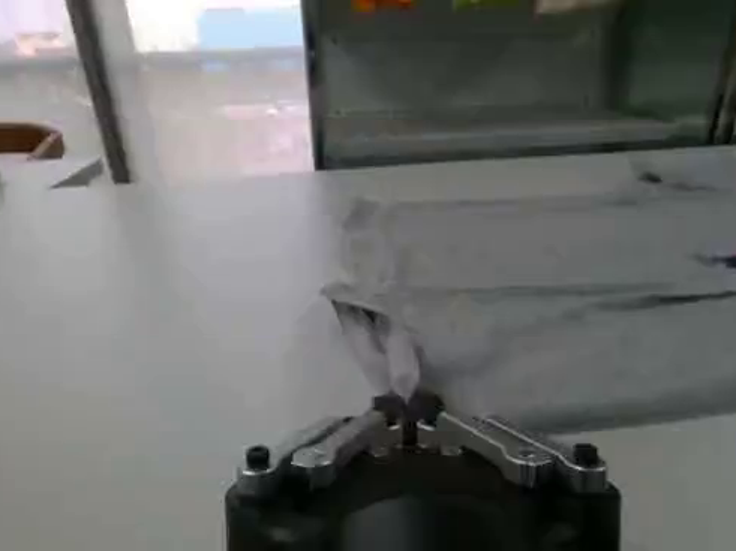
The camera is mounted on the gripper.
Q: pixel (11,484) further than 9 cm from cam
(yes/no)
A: Yes
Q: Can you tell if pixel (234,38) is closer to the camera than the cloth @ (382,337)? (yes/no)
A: No
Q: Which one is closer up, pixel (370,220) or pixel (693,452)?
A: Pixel (693,452) sits closer.
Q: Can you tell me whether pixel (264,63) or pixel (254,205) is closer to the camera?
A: Pixel (254,205) is closer.
